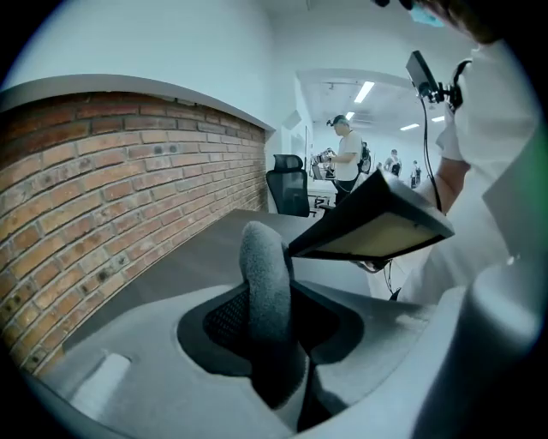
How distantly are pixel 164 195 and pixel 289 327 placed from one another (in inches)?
25.28

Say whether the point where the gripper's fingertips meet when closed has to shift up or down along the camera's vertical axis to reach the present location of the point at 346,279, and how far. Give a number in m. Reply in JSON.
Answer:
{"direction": "down", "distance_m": 0.145}

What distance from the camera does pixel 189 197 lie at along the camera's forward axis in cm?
59.5

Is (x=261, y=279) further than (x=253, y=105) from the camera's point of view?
No

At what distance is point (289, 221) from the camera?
75.5cm

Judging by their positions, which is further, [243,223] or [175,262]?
[243,223]

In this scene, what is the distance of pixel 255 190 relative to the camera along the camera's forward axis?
1250mm

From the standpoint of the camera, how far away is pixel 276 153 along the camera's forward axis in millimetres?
1276

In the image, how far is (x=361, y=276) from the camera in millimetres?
360

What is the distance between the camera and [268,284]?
0.273 feet

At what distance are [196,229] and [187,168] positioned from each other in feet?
1.064

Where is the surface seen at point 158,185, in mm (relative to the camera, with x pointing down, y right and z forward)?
(-133, -471, 435)

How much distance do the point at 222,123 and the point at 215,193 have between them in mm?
458

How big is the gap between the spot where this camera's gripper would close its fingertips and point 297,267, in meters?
0.352

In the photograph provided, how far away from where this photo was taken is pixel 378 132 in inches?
127.61

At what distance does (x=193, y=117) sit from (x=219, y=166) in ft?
1.057

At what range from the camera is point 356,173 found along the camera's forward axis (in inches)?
54.22

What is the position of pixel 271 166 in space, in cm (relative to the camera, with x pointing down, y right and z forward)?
(-55.2, -0.8, 135.9)

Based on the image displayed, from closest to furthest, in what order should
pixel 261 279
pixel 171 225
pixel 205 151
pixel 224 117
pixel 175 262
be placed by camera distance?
pixel 261 279 → pixel 175 262 → pixel 171 225 → pixel 205 151 → pixel 224 117

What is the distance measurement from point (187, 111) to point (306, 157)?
6.924 ft

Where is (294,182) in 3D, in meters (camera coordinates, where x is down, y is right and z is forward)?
(-0.346, 0.227, 1.235)

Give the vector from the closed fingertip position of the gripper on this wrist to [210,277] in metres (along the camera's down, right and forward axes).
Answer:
(0.154, -0.221, 0.293)

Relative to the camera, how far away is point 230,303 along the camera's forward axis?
0.220ft

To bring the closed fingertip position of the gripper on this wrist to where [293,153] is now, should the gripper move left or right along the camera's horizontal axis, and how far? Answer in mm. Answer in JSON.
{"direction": "right", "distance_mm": 277}

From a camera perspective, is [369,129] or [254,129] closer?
[254,129]

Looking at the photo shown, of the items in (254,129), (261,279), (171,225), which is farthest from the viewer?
(254,129)
